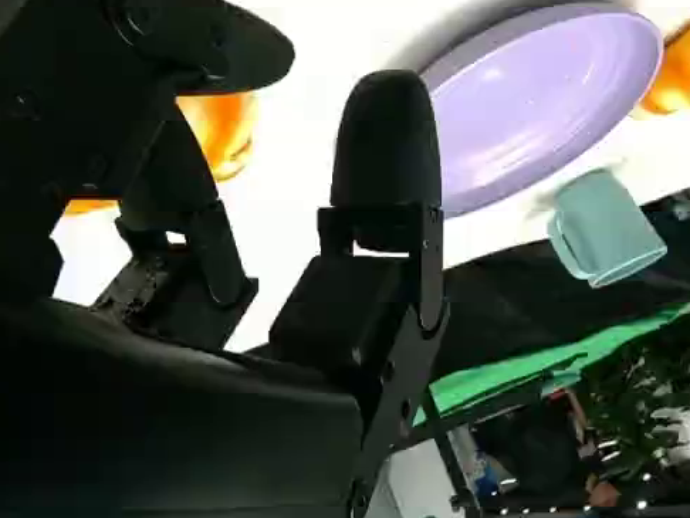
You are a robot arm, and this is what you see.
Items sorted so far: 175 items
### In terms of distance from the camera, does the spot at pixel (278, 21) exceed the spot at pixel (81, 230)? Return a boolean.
false

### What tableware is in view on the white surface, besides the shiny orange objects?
A purple plate and a mug

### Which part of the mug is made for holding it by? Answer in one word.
Handle

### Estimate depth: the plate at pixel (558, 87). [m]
0.343 m

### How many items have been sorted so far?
175 items

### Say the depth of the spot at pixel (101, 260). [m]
0.318 m

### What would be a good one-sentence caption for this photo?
A black robotic gripper hovers over a white table set with colorful tableware.

